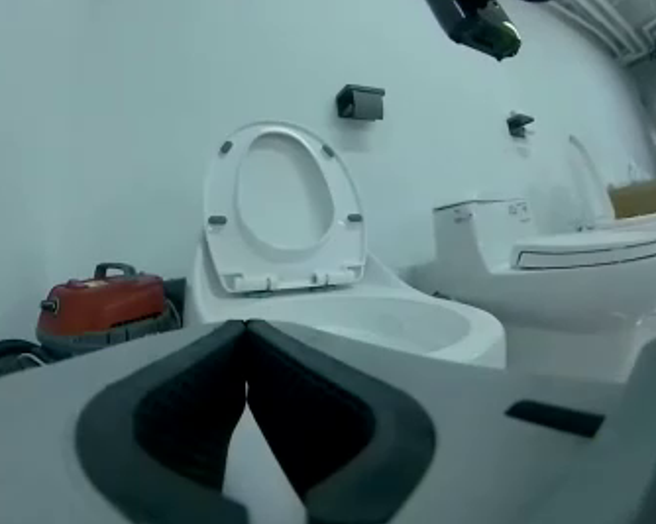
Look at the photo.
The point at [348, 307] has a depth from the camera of 0.62 metres.
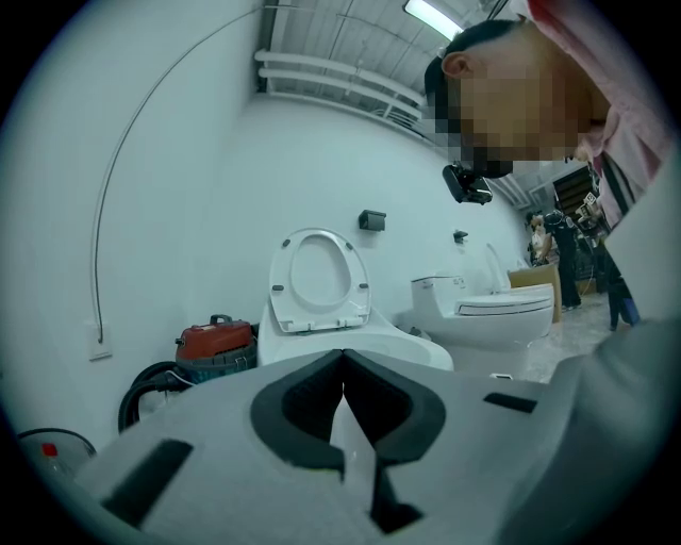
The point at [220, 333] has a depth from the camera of 0.46 metres.
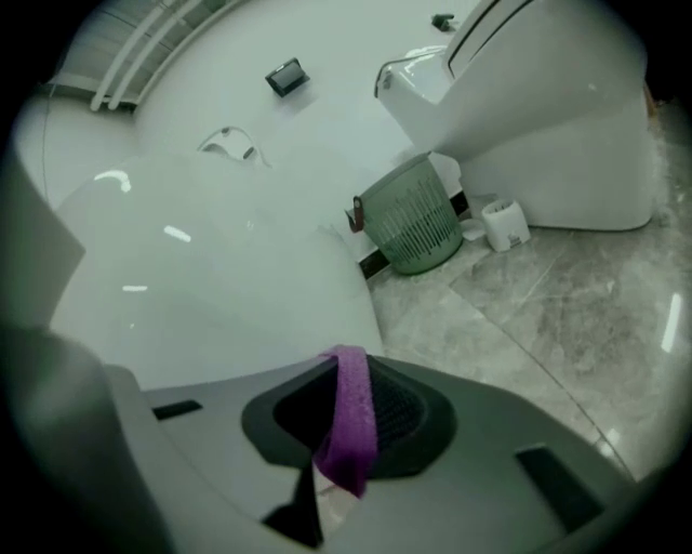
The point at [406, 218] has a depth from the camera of 0.43 metres.
